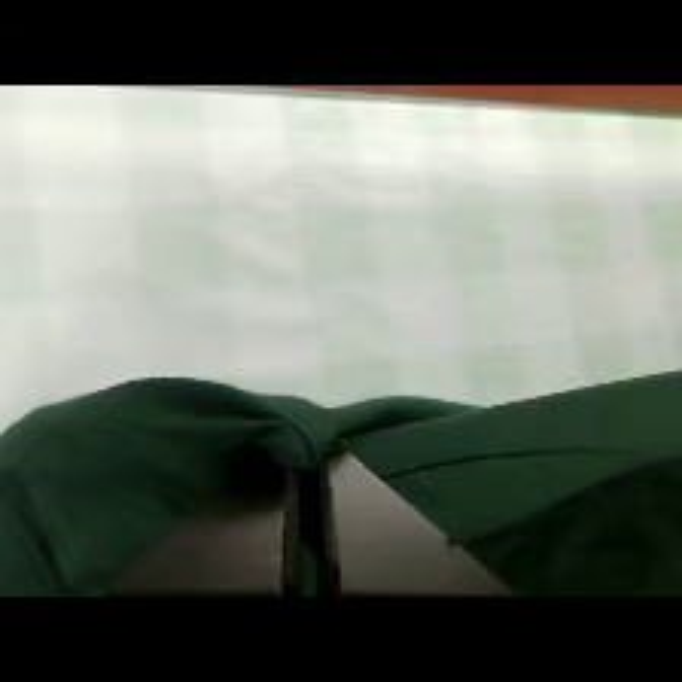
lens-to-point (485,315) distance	38 cm
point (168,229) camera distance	32 cm
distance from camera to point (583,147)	44 cm
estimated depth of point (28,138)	30 cm
